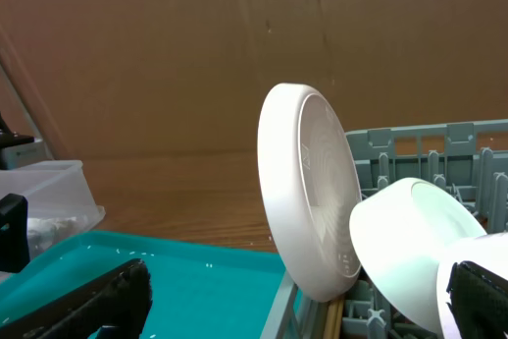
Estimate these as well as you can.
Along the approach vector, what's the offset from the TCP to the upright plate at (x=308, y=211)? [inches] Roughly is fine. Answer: 4 inches.
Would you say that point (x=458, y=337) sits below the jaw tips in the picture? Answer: Yes.
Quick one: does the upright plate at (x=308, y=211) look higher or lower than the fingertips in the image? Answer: Higher.
